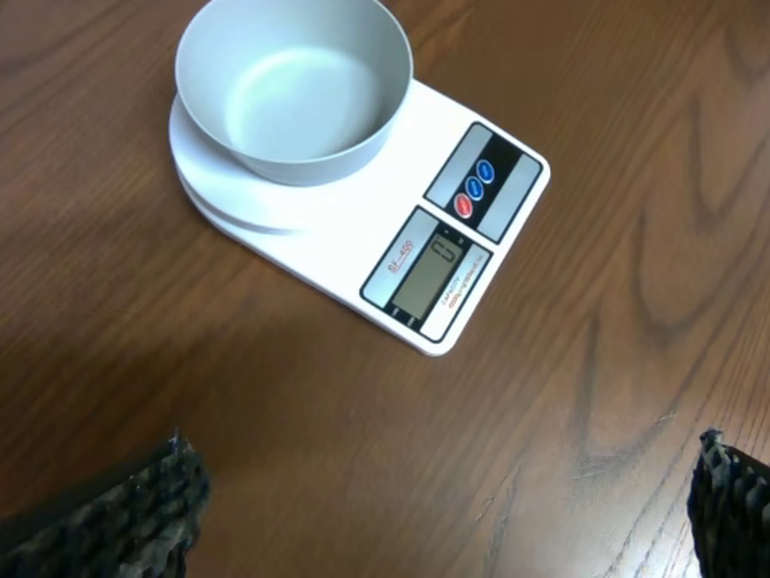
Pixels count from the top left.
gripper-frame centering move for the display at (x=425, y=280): 16mm left, then 59mm down.
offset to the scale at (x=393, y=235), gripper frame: 35mm left, then 37mm down, then 224mm forward.
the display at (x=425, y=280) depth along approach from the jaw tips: 210mm.
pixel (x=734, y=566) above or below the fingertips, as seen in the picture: Below.
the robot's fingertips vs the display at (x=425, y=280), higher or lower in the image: Lower.
